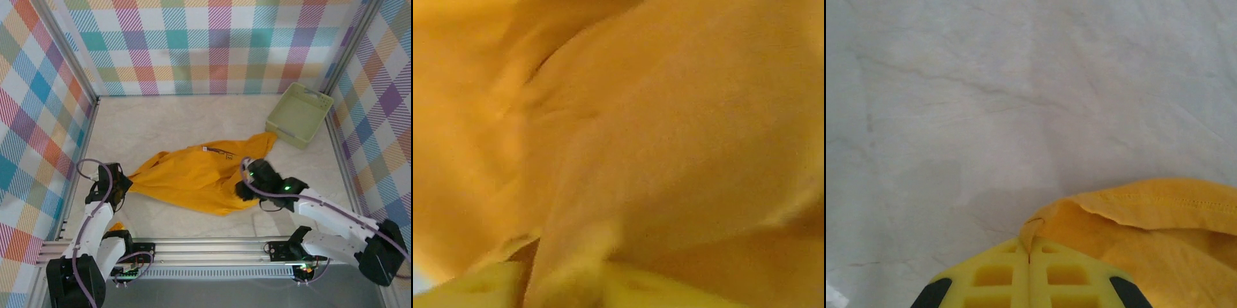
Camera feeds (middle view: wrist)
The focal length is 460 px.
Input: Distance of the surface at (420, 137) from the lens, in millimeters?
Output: 205 mm.
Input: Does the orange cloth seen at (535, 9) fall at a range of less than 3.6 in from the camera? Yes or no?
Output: No.
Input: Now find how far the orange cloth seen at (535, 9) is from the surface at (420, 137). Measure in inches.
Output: 3.3 in.
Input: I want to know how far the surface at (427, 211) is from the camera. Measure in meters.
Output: 0.208 m.
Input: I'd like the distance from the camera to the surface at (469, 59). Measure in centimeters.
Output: 19.0 cm.
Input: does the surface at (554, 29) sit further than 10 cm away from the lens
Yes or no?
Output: Yes.
